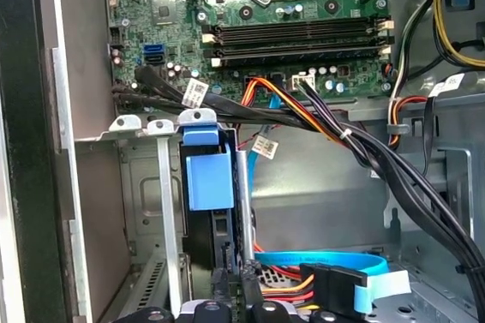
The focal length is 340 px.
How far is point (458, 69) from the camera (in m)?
0.304
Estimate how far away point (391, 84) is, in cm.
29.8
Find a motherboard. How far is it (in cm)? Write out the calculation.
Position in the image: (218, 13)
Opposite edges: (109, 20), (390, 20)
Span in the image = 390 - 109 = 281 px
Actual span ≈ 23.8 cm
Depth = focal length · actual span / span in the image = 340 · 23.8 / 281 = 28.8 cm
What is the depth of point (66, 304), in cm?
14.8
